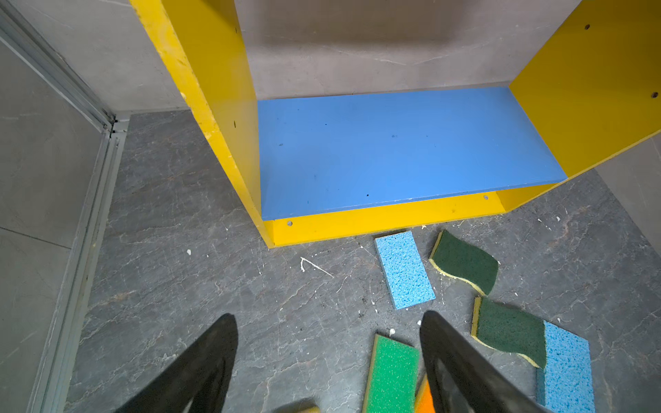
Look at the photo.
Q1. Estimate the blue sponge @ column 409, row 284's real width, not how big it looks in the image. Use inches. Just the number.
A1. 2.9

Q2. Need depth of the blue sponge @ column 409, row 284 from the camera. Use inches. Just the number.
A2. 16.2

